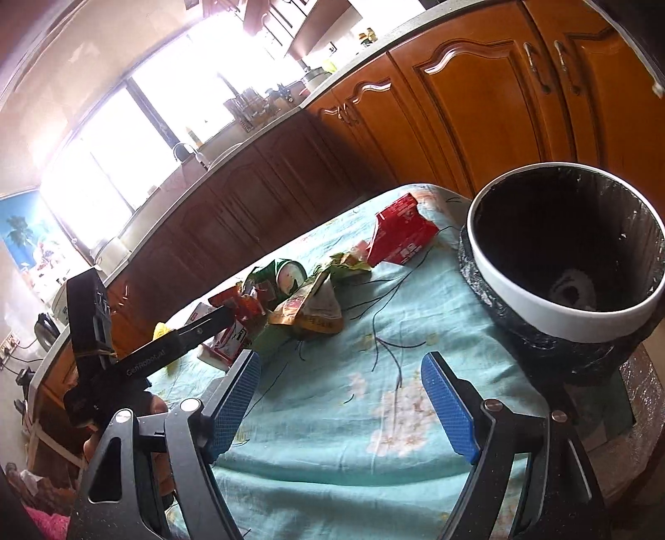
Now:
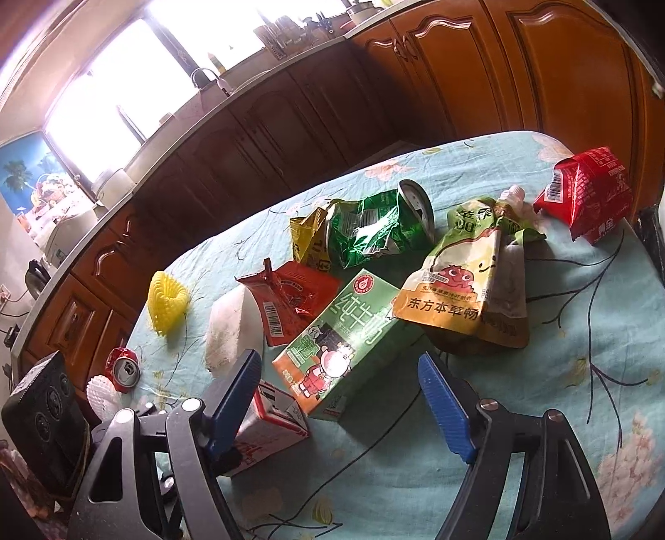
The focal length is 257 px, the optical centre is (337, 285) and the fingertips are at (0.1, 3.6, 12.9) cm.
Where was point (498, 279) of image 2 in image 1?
[320, 299]
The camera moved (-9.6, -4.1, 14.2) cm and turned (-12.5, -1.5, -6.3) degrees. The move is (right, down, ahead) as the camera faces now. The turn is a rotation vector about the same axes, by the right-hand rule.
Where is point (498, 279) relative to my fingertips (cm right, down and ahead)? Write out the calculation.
Match in image 1: (320, 299)
Lens distortion: too large to triangulate
Depth by eye ≈ 11.5 cm
Right of the camera ≈ 8.4 cm
Down from the camera ≈ -0.3 cm
From the fingertips = (right, down, depth) − fingertips = (8.4, -0.3, 11.5) − (0.1, 3.6, 12.9) = (8.3, -3.9, -1.4) cm
Would the fingertips close on that exact spot? no
